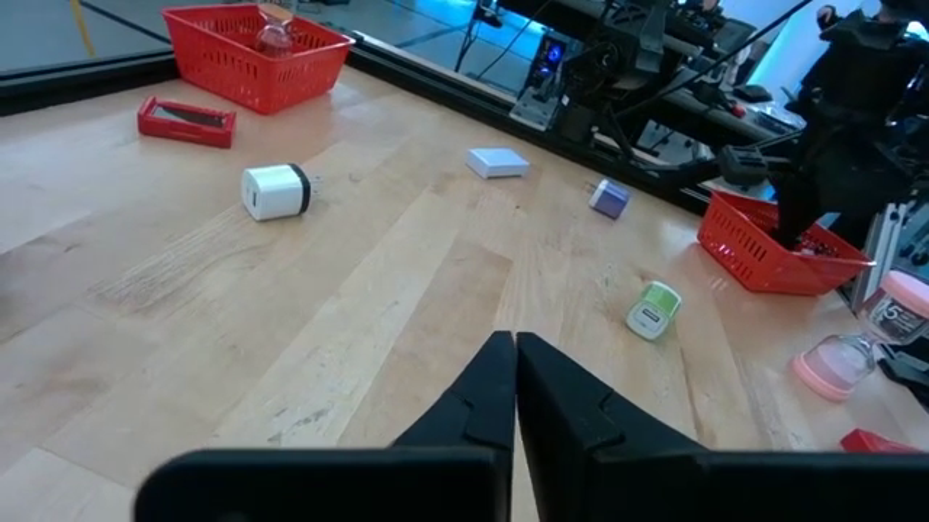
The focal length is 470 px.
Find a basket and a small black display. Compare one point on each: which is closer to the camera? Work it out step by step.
Basket: at (778, 270), depth ≈ 44.3 cm
Small black display: at (169, 113), depth ≈ 35.2 cm
Comparison: 35.2 < 44.3
Answer: small black display
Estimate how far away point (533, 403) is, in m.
0.084
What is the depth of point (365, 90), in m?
0.555
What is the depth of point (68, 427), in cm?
17.5
